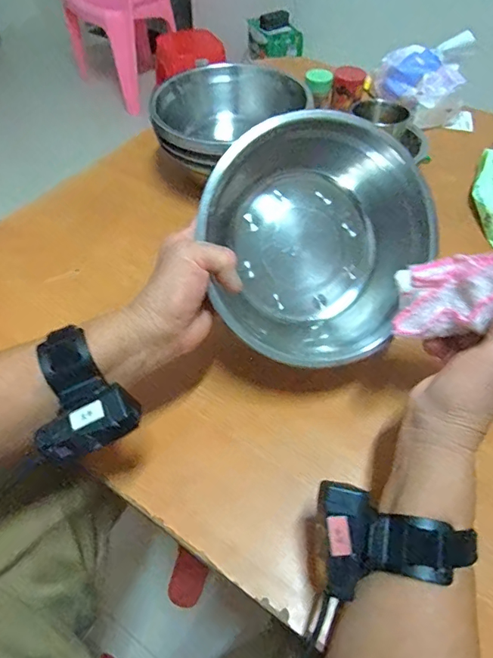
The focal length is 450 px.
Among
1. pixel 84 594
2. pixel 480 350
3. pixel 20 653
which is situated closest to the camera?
pixel 480 350

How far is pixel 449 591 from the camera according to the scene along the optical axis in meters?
0.273

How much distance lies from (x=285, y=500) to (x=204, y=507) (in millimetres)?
72

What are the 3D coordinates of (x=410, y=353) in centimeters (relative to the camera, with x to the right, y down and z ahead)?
(17.2, 2.6, 46.5)

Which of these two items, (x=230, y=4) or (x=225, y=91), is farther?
(x=230, y=4)

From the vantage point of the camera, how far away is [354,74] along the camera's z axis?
676 millimetres

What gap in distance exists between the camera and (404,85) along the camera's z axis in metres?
0.747

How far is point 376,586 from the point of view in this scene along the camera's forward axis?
29.3cm

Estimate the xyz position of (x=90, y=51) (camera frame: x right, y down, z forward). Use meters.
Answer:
(-0.738, -1.314, 2.108)

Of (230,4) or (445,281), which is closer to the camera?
(445,281)

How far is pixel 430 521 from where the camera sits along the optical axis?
0.288 meters

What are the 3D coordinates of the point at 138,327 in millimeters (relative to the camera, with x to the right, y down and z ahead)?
(-80, -1, 330)

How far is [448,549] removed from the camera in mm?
278

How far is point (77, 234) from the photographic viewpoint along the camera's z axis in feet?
1.810

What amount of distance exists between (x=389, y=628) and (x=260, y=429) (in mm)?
195

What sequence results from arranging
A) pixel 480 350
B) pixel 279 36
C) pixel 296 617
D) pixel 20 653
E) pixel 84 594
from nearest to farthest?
1. pixel 480 350
2. pixel 296 617
3. pixel 20 653
4. pixel 84 594
5. pixel 279 36

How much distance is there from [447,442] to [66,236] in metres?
0.476

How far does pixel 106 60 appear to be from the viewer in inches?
84.69

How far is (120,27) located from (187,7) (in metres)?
0.355

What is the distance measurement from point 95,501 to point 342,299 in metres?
0.356

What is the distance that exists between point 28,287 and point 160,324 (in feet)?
0.912

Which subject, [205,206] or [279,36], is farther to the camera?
[279,36]

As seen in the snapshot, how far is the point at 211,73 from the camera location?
24.59 inches
